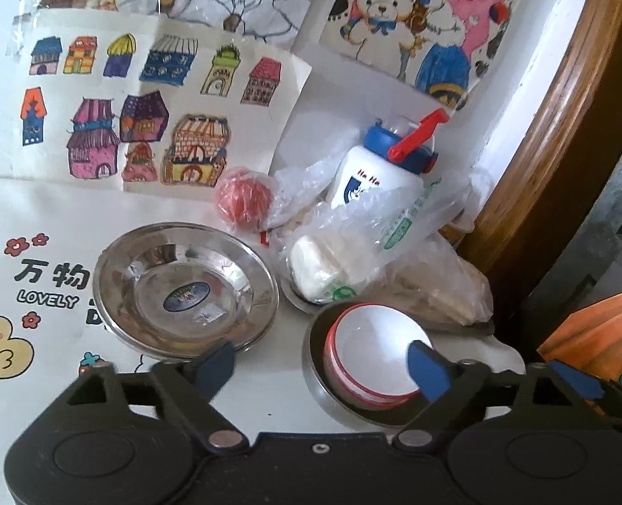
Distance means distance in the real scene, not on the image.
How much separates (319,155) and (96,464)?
17.44 inches

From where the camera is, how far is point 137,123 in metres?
0.337

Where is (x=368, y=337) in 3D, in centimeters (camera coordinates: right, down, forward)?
(5.1, 7.4, 27.5)

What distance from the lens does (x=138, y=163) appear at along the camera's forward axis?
36.8 centimetres

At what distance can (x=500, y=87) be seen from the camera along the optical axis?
430 mm

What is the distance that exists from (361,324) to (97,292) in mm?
227

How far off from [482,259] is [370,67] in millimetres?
360

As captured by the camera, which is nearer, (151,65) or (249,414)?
(249,414)

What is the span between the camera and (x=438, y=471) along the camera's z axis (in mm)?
45

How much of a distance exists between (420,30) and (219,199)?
357mm

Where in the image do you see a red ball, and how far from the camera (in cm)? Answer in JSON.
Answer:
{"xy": [244, 199], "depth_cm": 36.6}

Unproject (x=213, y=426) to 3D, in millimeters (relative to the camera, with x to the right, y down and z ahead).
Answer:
(-21, 38, 60)

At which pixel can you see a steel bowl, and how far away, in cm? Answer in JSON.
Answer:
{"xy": [318, 385], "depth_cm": 21.2}

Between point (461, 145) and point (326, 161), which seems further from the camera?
point (461, 145)

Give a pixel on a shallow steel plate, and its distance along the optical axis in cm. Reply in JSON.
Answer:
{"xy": [184, 290], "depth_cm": 28.7}

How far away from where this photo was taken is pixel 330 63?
0.361m

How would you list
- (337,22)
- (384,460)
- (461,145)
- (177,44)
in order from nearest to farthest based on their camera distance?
(384,460) < (177,44) < (337,22) < (461,145)

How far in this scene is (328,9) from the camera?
31.1 centimetres

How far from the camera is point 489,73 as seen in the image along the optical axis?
40.8 cm

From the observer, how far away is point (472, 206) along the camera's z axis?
52.7 centimetres
